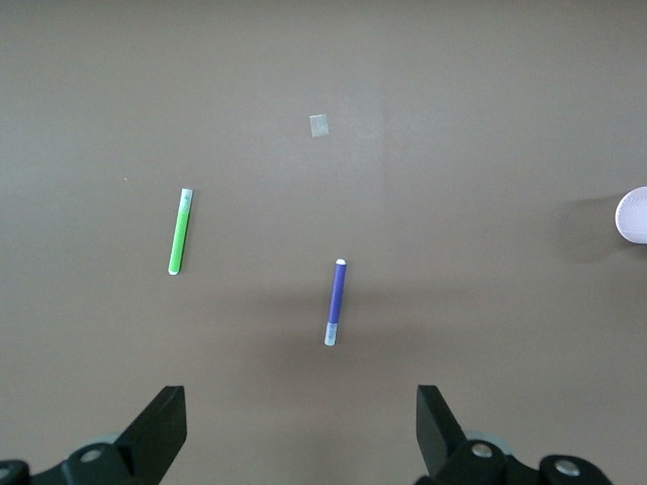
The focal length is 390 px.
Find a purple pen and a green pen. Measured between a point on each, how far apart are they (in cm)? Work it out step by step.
Purple pen: pixel (336, 301), depth ≈ 57.4 cm
Green pen: pixel (181, 230), depth ≈ 58.3 cm
Offset in the image plane ≈ 25.3 cm
Depth offset = 58.3 - 57.4 = 0.9 cm
Total distance = √(offset in the image plane² + depth offset²) = √(25.3² + 0.9²) = 25.3 cm
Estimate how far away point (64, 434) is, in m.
0.638
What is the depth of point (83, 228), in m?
0.595
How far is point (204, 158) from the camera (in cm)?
57.0
